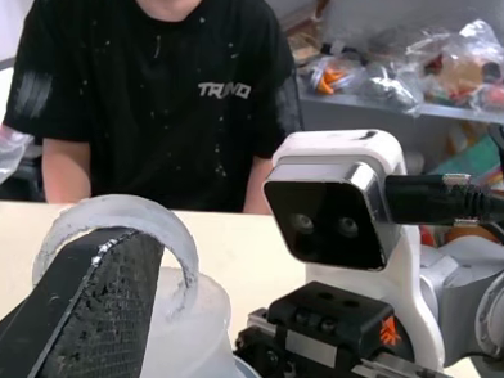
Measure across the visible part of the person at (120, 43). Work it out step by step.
Actual span ≈ 43.7 cm
Edge pixels: (20, 38), (289, 52)
Apparent span = √((289 - 20)² + (52 - 38)²) = 269 px
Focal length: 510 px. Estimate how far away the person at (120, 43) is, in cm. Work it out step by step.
Distance = focal length · actual span / apparent span = 510 · 43.7 / 269 = 82.9 cm
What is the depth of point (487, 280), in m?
0.240
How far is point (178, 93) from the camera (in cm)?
84.2
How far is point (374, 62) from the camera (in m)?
1.560
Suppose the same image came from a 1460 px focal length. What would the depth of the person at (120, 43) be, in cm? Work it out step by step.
Distance = focal length · actual span / apparent span = 1460 · 43.7 / 269 = 237.2 cm
